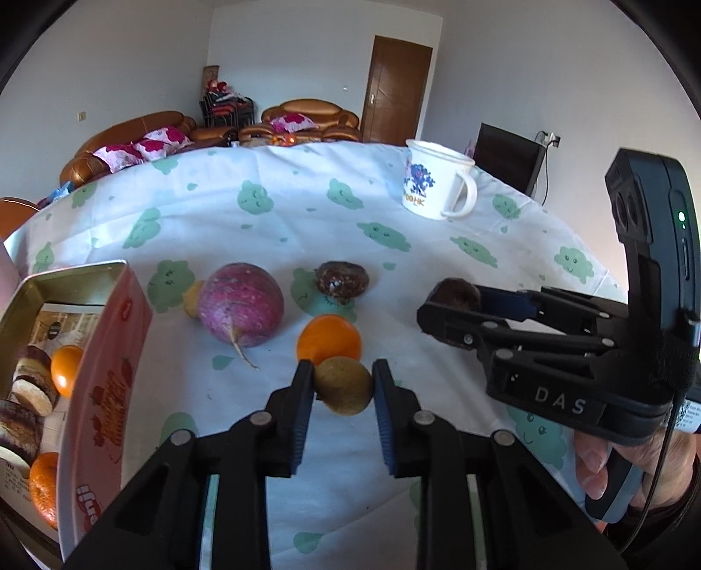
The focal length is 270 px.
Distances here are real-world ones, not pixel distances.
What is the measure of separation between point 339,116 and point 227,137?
4.954 feet

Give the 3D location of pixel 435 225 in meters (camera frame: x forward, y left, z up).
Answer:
(0.333, -0.124, 0.100)

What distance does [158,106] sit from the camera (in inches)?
80.40

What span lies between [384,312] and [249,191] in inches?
9.59

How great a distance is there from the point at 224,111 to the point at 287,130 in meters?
1.14

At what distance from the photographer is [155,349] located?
0.479ft

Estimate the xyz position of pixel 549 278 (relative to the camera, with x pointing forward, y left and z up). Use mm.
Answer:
(275, -271, 28)

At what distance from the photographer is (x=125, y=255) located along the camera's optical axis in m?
0.21

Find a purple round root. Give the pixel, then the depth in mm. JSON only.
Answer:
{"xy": [240, 304], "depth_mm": 133}

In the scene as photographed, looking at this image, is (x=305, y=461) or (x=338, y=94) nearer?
(x=305, y=461)

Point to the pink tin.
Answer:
(112, 373)

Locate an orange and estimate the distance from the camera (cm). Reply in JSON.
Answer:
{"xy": [329, 341], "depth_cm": 13.8}

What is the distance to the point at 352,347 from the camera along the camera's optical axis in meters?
0.14

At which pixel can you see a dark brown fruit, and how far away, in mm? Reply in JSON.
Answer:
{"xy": [342, 281], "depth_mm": 188}

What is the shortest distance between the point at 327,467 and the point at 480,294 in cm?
13.6

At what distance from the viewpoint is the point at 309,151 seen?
35.1 cm

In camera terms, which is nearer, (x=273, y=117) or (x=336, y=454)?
(x=336, y=454)

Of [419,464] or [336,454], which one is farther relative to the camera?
[336,454]

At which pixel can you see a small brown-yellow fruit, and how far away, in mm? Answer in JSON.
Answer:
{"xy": [344, 390], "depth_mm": 104}

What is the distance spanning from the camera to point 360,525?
9.2cm

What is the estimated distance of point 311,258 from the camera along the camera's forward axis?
0.24m

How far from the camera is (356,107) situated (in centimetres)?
329.4
